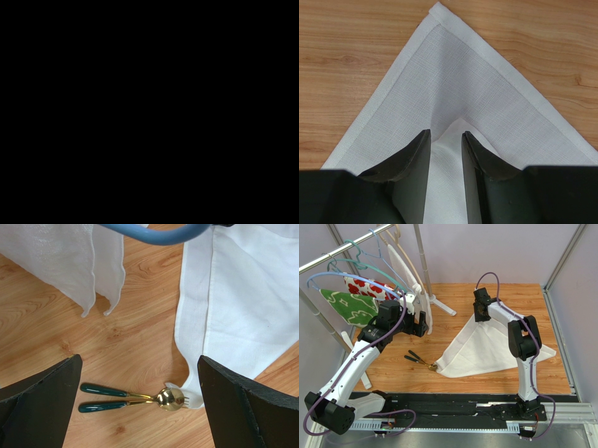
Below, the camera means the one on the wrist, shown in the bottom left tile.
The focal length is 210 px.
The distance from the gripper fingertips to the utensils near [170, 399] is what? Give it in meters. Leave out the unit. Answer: 0.262
